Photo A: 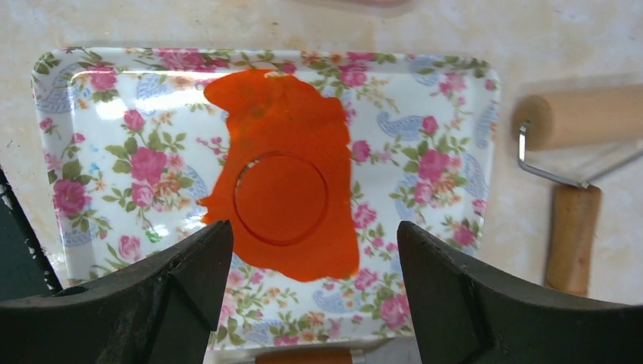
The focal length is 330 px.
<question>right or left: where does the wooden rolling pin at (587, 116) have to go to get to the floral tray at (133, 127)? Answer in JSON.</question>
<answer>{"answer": "left"}</answer>
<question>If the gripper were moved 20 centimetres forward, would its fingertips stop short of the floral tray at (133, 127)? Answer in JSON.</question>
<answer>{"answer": false}</answer>
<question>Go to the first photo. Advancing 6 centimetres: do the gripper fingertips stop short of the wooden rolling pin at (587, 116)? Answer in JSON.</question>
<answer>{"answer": true}</answer>
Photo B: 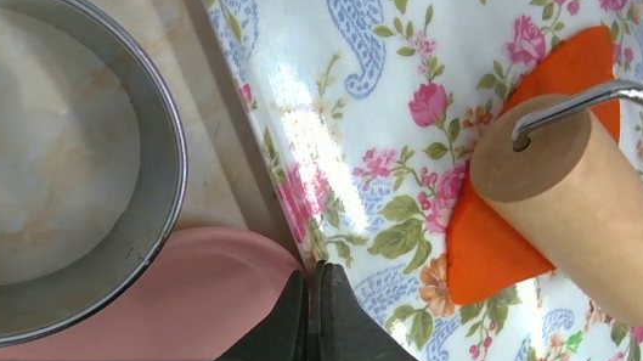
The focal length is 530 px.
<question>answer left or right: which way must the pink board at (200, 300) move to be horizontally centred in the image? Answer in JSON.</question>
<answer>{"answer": "right"}</answer>
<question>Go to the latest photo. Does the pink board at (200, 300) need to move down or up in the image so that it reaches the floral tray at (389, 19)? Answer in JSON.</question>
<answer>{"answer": "up"}</answer>
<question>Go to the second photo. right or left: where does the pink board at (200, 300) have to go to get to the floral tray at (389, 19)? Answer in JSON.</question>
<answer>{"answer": "right"}</answer>
